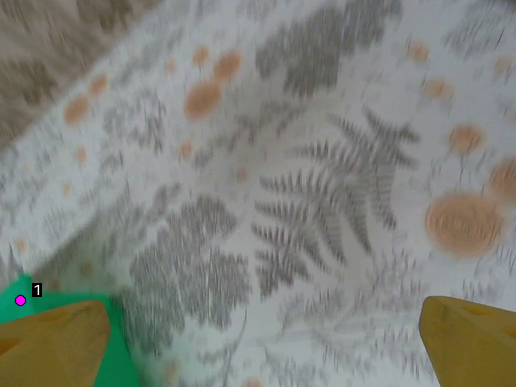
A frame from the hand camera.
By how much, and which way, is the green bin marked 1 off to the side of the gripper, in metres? Left 0.158 meters.
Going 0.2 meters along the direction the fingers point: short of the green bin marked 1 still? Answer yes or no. No.
